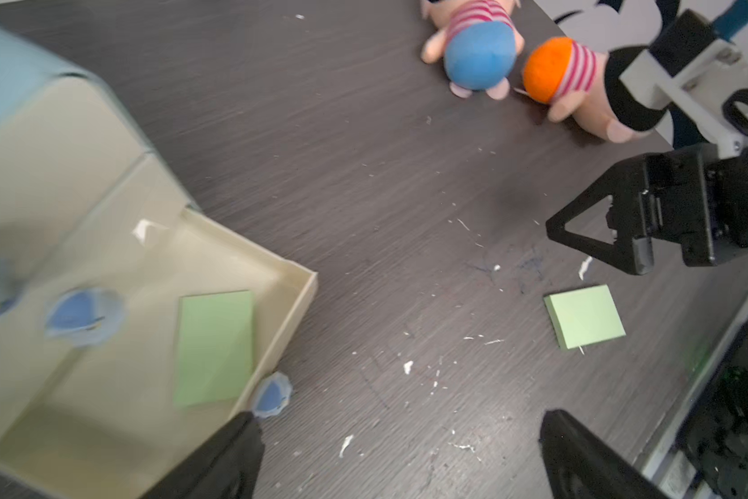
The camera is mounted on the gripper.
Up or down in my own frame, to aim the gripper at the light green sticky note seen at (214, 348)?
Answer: down
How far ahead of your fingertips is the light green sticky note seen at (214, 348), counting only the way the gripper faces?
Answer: approx. 12.1 cm
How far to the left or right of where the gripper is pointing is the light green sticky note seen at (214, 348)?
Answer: left by 14.4 cm
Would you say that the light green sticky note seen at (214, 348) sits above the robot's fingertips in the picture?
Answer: yes
